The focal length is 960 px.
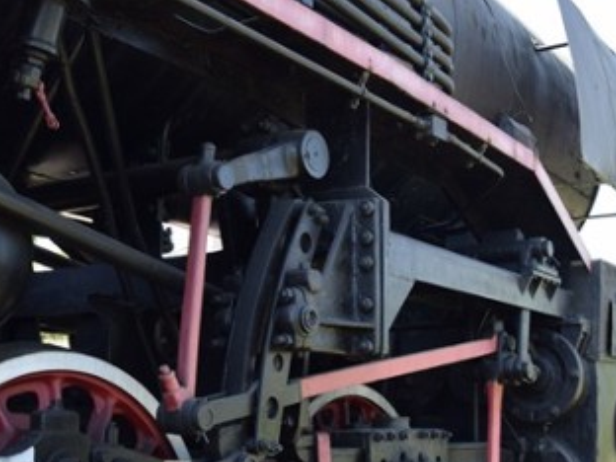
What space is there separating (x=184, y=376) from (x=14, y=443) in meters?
0.46

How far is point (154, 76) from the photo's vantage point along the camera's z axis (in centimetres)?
291

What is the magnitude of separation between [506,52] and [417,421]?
1774 mm

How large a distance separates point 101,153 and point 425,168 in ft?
4.45

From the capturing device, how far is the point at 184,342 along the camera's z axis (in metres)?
2.47

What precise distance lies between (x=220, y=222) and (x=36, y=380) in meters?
1.09

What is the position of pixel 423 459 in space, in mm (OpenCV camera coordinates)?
(430, 848, 3530)

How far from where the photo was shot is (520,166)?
3960 millimetres

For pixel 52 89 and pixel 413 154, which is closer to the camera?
pixel 52 89

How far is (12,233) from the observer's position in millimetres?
2380

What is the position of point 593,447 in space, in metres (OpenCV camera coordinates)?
(1.26, 0.95, 4.16)

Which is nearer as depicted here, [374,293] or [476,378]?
[374,293]

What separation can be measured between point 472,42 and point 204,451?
2238 millimetres

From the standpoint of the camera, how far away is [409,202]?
4386mm

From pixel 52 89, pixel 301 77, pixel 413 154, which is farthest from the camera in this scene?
pixel 413 154

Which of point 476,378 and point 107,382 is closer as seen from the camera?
point 107,382

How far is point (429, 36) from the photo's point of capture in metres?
3.39

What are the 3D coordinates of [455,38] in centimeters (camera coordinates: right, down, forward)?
(59, -77, 389)

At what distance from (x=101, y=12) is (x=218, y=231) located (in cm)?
154

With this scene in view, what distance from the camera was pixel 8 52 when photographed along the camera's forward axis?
2.38m

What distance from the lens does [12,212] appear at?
7.61ft

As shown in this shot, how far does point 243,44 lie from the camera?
2736mm

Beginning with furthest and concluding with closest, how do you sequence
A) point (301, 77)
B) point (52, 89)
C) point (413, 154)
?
point (413, 154)
point (301, 77)
point (52, 89)
